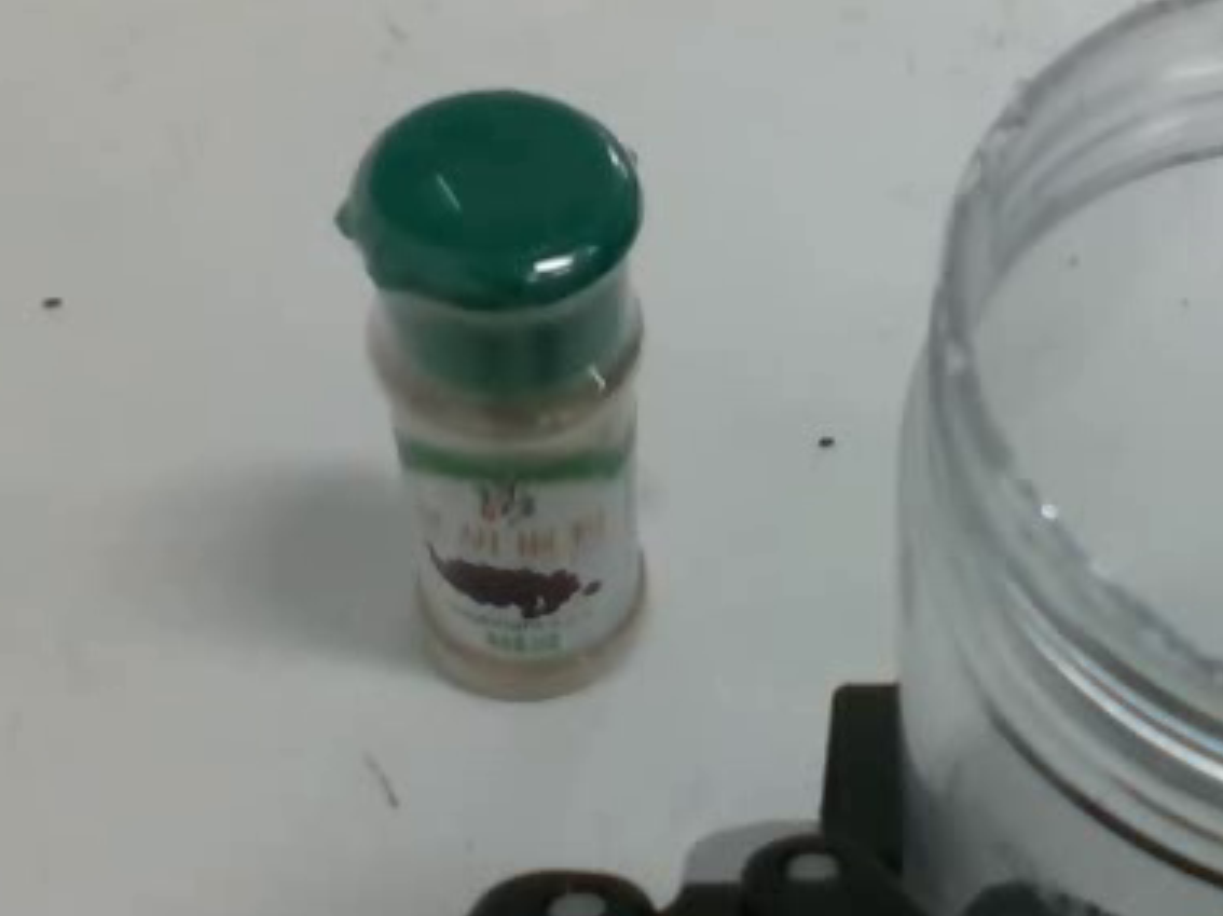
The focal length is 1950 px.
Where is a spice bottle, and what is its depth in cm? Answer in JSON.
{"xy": [493, 208], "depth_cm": 24.9}
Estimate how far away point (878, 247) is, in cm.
38.6
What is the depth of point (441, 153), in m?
0.253
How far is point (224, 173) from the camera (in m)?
0.386
